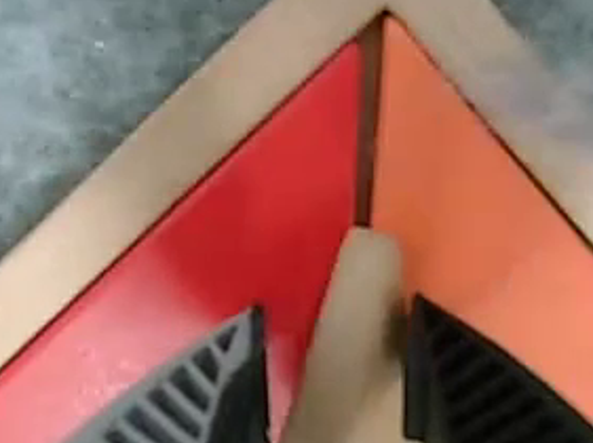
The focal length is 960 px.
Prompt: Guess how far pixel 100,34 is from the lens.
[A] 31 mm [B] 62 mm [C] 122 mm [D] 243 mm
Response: [C]

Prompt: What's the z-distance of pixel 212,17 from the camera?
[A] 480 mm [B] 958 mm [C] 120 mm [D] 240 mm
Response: [C]

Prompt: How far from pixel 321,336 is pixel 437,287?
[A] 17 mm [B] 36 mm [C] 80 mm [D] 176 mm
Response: [A]

